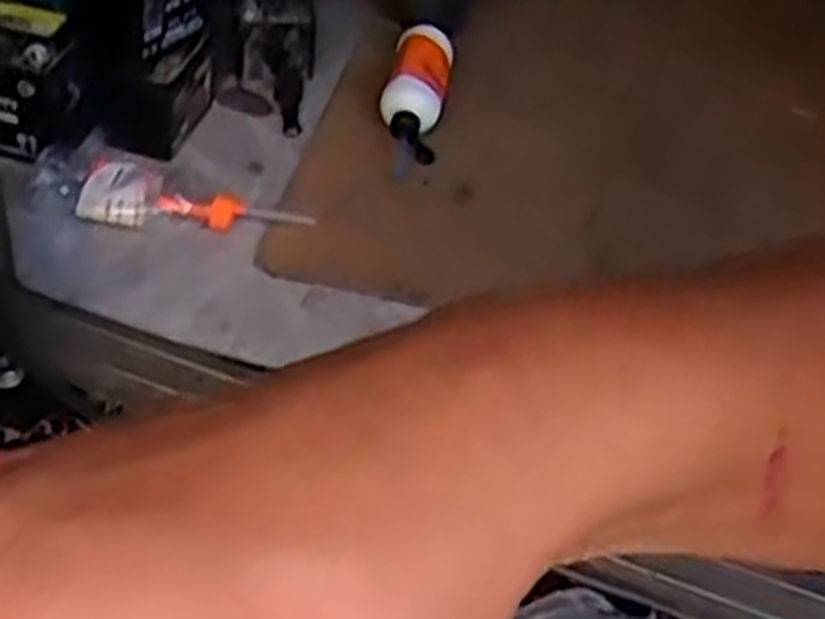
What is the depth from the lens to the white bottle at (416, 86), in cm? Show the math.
Edge pixels: (437, 27), (413, 157)
Real size across the view: about 14.3 cm
Size in pixels = sqrt((437 - 413)^2 + (157 - 27)^2) = 132 px
Focal length: about 1170 px
Distance = focal length * real size / size in pixels = 1170 * 14.3 / 132 = 126.8 cm
